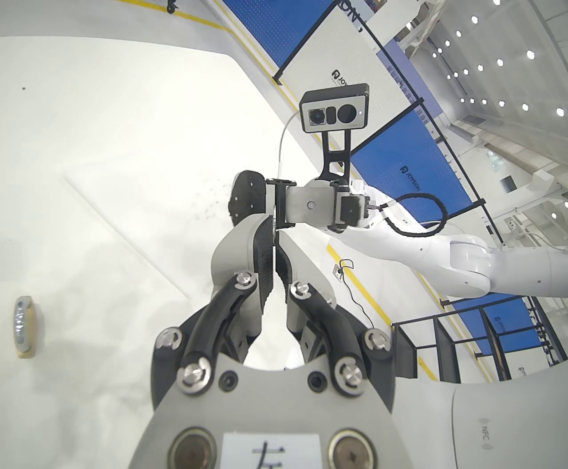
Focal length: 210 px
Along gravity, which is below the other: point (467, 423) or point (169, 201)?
Point (169, 201)
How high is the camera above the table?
27.1cm
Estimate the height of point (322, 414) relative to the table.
22.6cm
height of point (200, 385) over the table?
20.6cm
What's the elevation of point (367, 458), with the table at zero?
23.5cm
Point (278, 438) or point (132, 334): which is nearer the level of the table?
Point (132, 334)
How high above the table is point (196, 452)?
20.6cm
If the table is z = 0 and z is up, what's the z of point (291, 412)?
22.1cm
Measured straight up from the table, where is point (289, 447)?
22.2cm
